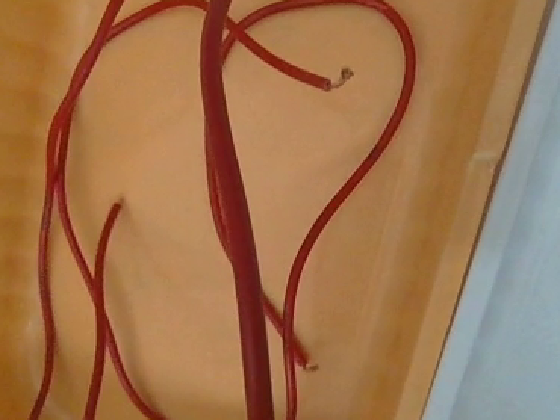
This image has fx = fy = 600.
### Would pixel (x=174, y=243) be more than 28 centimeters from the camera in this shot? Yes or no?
no

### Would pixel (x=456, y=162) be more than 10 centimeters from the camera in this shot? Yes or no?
yes

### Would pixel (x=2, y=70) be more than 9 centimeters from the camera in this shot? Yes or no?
yes

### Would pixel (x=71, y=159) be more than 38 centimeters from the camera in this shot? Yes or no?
no

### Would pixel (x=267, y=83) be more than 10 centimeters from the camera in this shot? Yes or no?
yes

